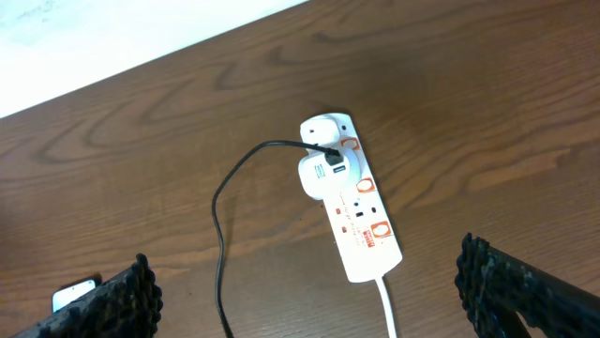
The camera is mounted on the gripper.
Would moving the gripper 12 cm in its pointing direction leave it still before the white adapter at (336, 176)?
yep
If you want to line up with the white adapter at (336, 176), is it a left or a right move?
right
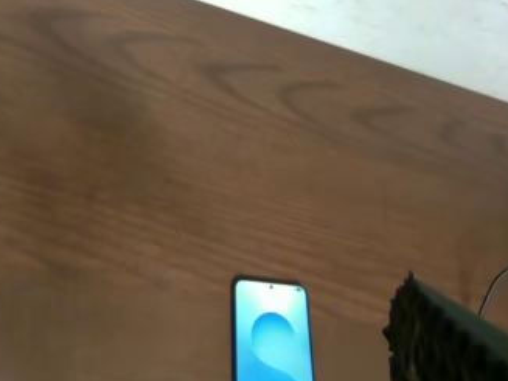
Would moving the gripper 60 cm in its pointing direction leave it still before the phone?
nope
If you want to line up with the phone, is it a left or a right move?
right
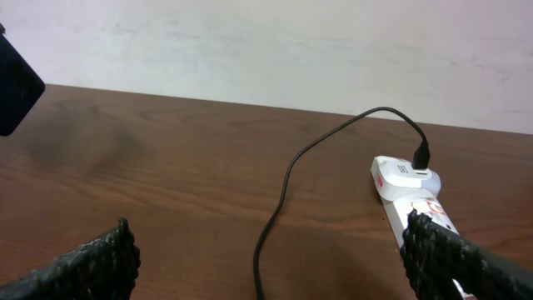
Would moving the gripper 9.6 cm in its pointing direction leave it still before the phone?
yep
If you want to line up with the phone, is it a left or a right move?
left
